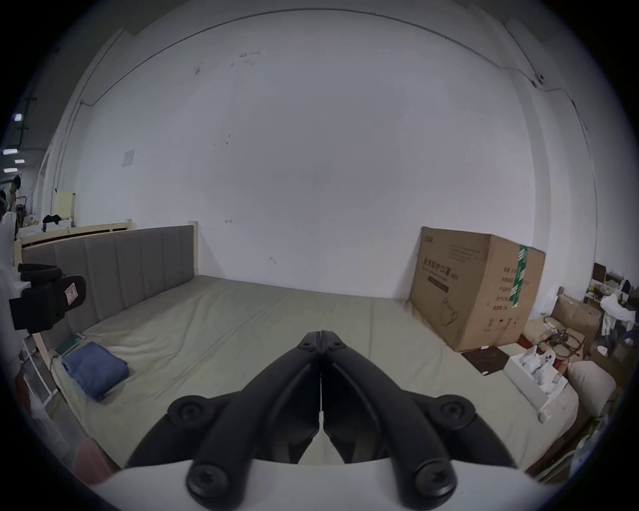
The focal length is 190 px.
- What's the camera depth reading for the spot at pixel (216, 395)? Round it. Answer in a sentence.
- The camera is 13 inches from the spot at pixel (216, 395).
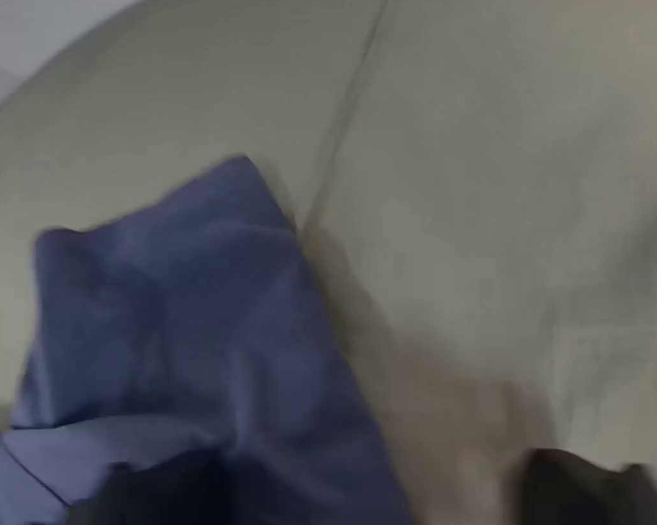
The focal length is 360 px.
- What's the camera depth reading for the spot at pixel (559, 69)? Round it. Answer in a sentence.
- The camera is 6 inches from the spot at pixel (559, 69).
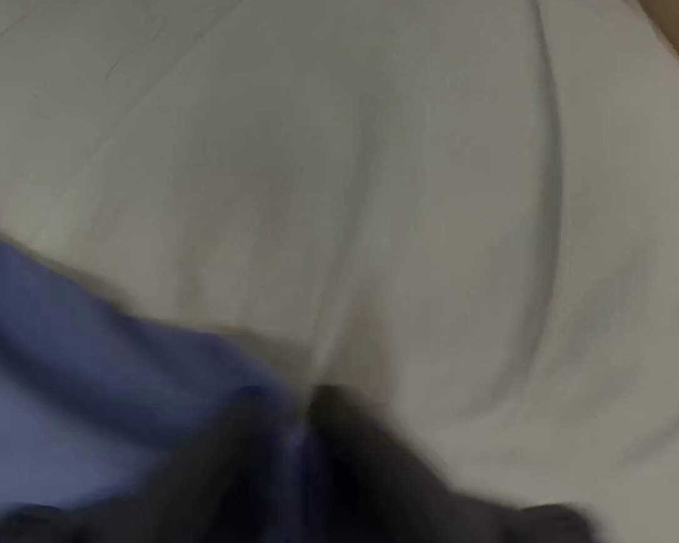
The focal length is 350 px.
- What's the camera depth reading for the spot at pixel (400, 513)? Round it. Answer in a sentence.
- The camera is 2 inches from the spot at pixel (400, 513).
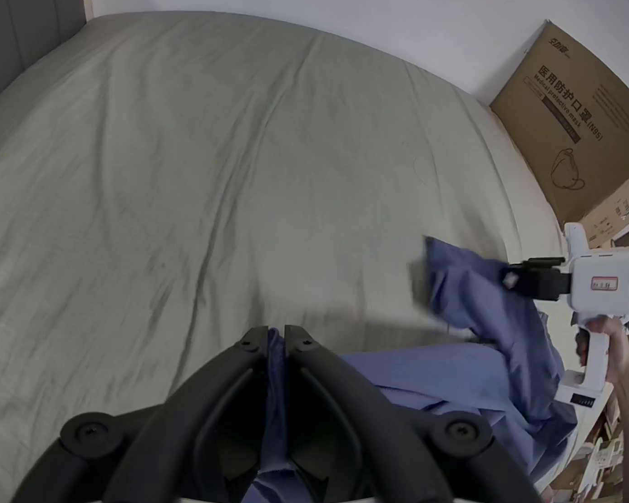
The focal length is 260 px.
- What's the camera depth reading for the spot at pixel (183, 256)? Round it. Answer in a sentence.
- The camera is 8 inches from the spot at pixel (183, 256).
